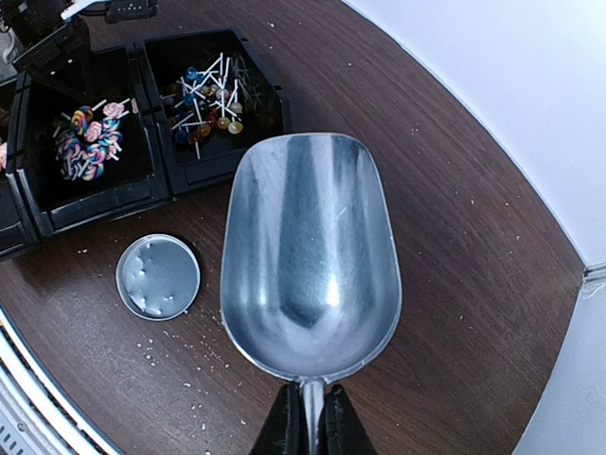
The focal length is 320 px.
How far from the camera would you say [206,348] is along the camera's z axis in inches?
11.64

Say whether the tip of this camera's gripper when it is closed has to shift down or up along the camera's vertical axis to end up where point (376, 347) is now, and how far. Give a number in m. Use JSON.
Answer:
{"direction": "up", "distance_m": 0.017}

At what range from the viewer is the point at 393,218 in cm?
39.3

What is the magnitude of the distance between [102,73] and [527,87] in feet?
1.96

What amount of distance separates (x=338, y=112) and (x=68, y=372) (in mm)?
456

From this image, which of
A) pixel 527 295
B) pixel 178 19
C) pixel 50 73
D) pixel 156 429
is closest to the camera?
pixel 50 73

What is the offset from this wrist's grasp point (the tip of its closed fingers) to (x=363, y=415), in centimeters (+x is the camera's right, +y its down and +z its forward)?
(6.1, 15.9, 22.3)

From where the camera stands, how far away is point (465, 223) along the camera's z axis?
0.43m

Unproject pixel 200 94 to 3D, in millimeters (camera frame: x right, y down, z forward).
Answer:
(-120, -147, 326)

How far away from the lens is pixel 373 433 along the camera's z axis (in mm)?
311

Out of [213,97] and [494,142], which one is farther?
[494,142]

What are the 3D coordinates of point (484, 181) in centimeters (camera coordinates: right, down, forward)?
(28.4, -7.1, 46.2)

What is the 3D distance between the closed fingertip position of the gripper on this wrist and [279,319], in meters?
0.03

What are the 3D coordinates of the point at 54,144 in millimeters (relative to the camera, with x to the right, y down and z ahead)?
(-260, -83, 251)

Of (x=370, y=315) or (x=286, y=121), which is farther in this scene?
(x=286, y=121)

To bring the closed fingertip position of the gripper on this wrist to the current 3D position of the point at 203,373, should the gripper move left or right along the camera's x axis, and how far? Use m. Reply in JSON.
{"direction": "left", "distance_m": 0.107}

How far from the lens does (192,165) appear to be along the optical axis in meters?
0.26

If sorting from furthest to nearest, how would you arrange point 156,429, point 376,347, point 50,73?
point 156,429 > point 50,73 > point 376,347

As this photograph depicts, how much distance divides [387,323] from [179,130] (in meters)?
0.30

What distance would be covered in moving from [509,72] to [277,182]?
50.1 cm

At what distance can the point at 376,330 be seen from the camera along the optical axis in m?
0.10

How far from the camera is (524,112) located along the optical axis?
44.1 centimetres

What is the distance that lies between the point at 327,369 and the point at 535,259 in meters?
0.53

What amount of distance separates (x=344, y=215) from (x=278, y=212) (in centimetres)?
2.6

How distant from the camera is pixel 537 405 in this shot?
38.0 cm

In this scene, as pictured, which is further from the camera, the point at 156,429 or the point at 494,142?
the point at 494,142

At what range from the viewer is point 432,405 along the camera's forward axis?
0.34m
